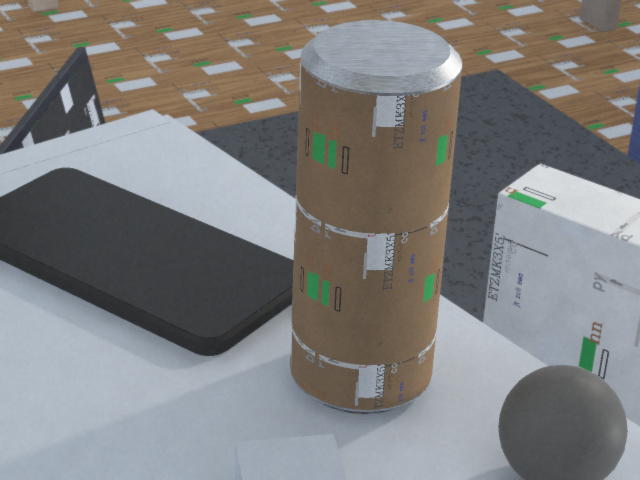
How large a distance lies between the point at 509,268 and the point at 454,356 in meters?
0.388

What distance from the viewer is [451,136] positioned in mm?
476

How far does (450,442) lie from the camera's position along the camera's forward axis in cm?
51.0

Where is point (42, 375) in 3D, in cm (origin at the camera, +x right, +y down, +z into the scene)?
(-10.3, 5.0, 53.4)

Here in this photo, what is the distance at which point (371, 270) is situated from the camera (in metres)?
0.485

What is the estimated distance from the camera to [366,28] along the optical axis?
19.05 inches

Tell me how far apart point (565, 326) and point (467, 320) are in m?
0.364

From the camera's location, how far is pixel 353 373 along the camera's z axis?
0.508 meters

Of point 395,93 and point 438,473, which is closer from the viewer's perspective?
point 395,93

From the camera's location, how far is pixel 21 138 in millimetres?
1121

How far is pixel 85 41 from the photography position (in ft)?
11.227

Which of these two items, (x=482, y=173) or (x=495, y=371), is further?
(x=482, y=173)

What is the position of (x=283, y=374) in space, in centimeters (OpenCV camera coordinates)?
(-1.4, 5.0, 54.0)

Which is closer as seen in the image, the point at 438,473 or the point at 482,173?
the point at 438,473

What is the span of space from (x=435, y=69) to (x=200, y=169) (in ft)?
0.774

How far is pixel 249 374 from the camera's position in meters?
0.539

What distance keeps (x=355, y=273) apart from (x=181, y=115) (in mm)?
2655
